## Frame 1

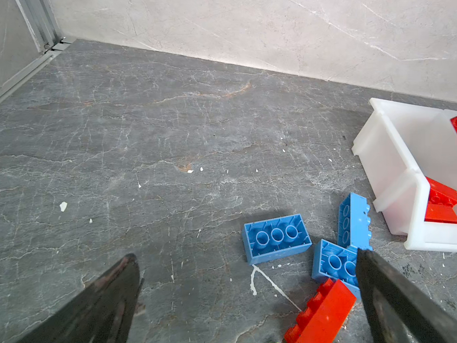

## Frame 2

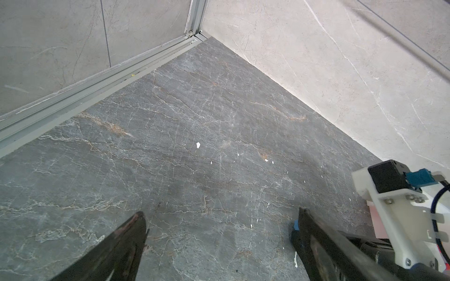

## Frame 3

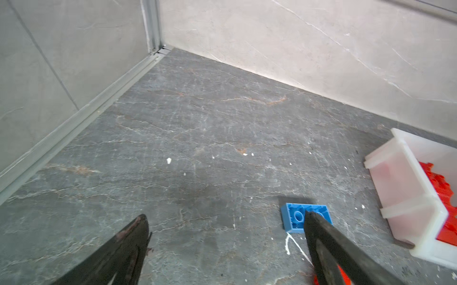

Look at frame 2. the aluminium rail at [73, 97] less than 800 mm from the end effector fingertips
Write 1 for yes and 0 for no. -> 1
